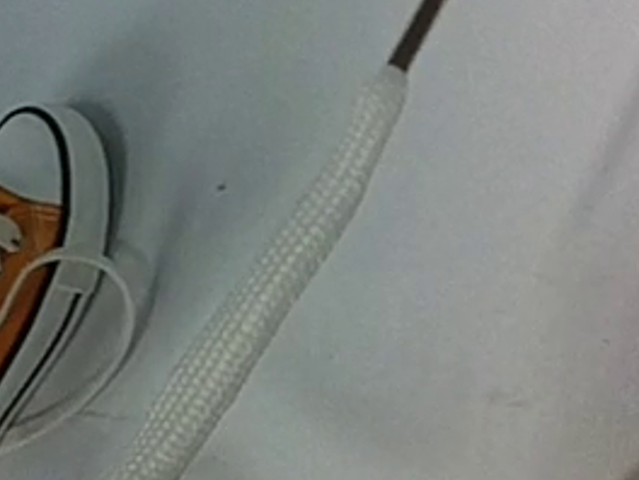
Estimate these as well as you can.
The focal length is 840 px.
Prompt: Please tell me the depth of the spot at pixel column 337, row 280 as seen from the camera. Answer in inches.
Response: 13.3 in

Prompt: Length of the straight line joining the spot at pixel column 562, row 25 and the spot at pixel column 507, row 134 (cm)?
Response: 5.1 cm

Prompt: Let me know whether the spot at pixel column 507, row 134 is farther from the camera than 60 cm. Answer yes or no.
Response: No

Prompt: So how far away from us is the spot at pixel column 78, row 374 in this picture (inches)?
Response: 14.9 in

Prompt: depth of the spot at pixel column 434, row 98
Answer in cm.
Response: 34.1 cm

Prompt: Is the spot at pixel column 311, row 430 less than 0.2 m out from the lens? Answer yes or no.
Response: No

